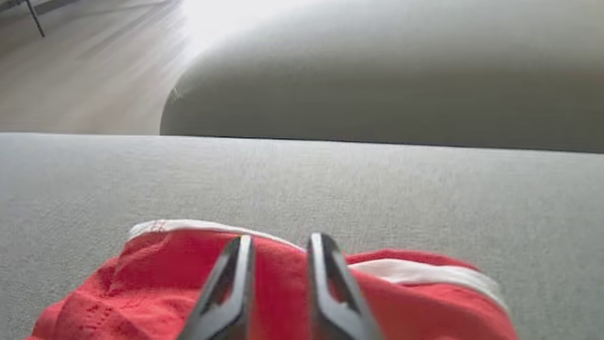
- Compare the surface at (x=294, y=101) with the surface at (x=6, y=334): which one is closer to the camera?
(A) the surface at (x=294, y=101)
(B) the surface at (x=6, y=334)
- B
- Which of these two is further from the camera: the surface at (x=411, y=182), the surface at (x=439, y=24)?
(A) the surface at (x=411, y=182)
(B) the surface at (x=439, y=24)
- B
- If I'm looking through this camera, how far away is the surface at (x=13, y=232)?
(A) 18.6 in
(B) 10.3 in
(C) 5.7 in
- B
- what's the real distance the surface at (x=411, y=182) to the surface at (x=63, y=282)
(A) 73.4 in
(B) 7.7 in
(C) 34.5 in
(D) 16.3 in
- B
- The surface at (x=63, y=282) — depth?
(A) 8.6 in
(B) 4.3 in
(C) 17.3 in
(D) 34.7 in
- A
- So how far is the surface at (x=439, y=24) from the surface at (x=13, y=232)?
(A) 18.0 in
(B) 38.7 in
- A
